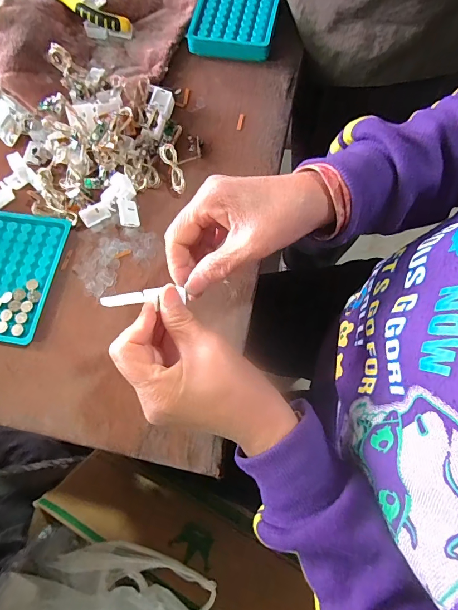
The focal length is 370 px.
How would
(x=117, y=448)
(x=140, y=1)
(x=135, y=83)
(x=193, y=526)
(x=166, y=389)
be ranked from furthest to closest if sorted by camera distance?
(x=193, y=526) → (x=140, y=1) → (x=135, y=83) → (x=117, y=448) → (x=166, y=389)

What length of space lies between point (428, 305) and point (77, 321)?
0.293 m

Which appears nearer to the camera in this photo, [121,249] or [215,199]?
[215,199]

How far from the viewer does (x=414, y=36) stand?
0.397 m

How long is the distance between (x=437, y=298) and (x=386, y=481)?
114 millimetres

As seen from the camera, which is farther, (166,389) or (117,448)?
(117,448)

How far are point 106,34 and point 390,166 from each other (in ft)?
1.301

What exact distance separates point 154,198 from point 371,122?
0.713 ft

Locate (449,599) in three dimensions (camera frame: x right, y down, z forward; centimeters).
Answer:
(10.2, 13.6, 17.1)

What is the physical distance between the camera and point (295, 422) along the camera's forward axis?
24.2 cm

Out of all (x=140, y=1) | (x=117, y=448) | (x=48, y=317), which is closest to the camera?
(x=117, y=448)

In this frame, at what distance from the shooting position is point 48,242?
372 mm

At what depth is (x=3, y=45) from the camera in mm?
397

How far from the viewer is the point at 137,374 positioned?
0.707 ft

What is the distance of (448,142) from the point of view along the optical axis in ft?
0.876

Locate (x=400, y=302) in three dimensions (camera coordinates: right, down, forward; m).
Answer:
(0.116, -0.002, 0.250)

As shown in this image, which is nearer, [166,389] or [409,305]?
[166,389]

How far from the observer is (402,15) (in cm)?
38.1

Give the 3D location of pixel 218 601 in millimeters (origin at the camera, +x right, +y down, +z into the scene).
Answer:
(-14, 378, 469)

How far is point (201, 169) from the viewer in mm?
396

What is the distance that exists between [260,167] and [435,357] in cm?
27.4

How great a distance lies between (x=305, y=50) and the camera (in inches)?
17.53

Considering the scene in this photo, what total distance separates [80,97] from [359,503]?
45.7 centimetres
